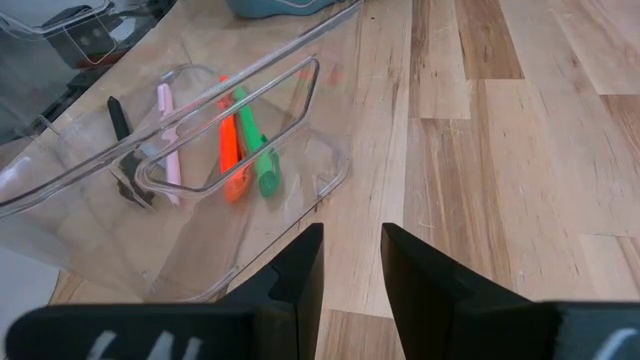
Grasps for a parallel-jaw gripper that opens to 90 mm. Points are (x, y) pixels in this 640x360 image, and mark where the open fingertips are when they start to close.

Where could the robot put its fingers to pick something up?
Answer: [[148, 104], [185, 93]]

